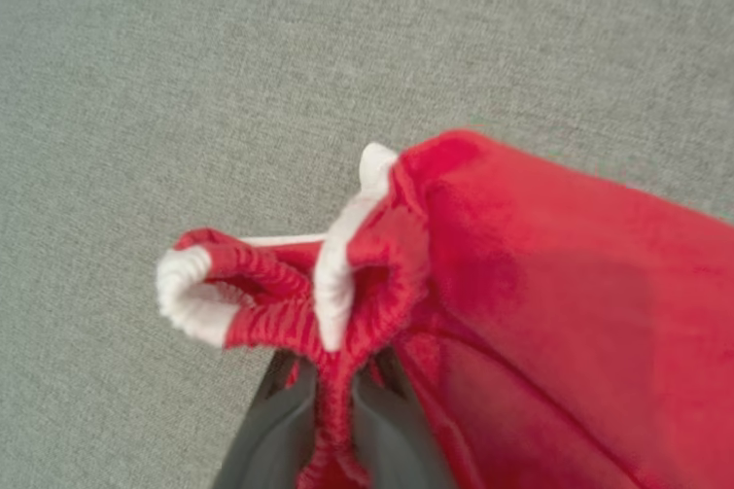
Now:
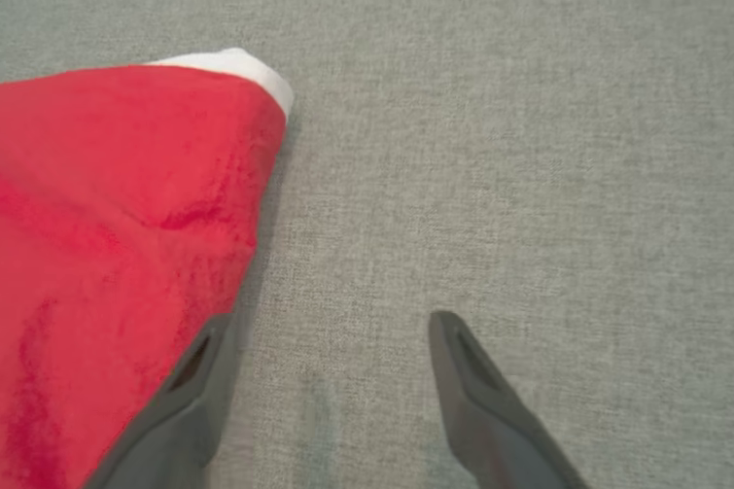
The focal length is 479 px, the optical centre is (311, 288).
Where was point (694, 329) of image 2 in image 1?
out of view
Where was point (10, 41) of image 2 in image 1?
[384, 65]
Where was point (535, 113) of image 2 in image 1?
out of view
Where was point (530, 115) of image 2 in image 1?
out of view
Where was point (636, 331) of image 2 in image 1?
out of view
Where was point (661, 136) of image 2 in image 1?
out of view
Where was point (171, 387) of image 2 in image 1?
on the gripper
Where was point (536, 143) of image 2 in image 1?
out of view
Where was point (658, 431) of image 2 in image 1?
out of view
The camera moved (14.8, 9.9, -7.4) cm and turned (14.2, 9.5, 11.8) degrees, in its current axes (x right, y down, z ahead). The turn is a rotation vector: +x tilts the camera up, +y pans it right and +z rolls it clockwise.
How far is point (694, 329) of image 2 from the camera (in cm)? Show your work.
Match in image 1: out of view, so can't triangulate
Depth by eye ~ 14.4 cm
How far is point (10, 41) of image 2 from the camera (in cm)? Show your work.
Match in image 1: (384, 65)
Lens distortion: too large to triangulate
Depth by eye ~ 25.5 cm
